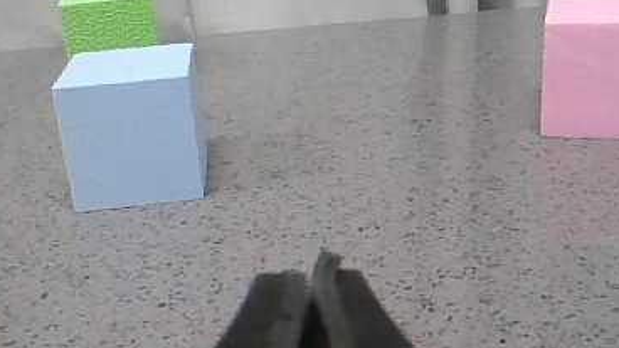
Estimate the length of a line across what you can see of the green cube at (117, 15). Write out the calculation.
Real size ≈ 5.9 cm
Edge pixels: (63, 23), (153, 11)
Size in pixels = √((153 - 63)² + (23 - 11)²) = 91 px
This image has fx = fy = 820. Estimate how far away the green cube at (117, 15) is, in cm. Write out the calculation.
Distance = focal length × real size / size in pixels = 820 × 5.9 / 91 = 53.2 cm
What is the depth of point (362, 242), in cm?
33.4
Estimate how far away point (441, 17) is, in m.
0.68
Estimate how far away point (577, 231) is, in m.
0.33
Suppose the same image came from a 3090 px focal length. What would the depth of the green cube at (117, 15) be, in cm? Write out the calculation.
Distance = focal length × real size / size in pixels = 3090 × 5.9 / 91 = 200.3 cm
